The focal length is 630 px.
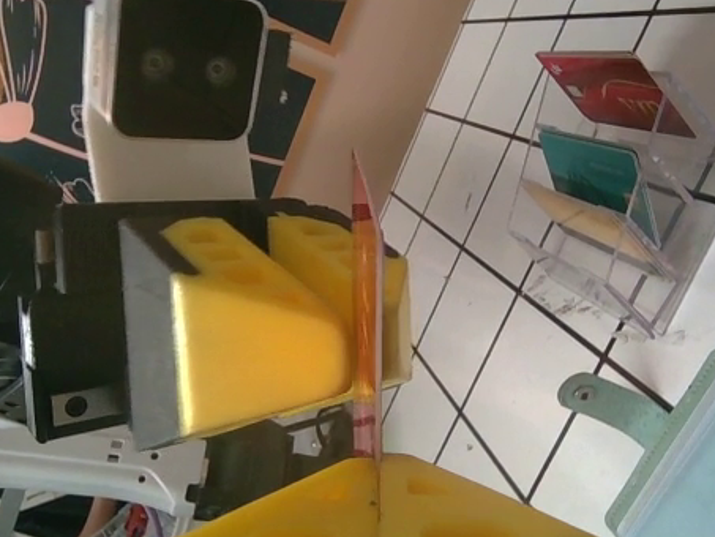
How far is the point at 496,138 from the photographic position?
529mm

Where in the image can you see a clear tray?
(619, 215)

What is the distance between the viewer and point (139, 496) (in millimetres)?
473

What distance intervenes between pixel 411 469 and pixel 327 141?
0.69m

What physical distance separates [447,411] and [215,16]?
372 mm

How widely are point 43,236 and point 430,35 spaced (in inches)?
25.08

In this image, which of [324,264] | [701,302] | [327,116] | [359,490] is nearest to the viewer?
[359,490]

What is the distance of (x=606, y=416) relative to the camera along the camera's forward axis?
12.06 inches

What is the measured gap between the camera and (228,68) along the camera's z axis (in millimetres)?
177

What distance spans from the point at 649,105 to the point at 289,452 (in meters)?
0.39

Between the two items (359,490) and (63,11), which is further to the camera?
(63,11)

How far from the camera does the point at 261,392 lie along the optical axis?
0.12 meters

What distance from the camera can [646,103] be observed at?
0.30 meters

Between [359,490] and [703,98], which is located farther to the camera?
[703,98]

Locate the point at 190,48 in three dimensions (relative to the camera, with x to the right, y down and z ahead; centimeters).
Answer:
(-4.6, -6.0, 17.0)

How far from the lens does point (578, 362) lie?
36.3 cm

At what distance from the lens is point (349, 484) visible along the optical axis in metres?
0.08

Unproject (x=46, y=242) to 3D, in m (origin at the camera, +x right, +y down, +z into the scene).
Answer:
(-0.088, -0.007, 0.176)
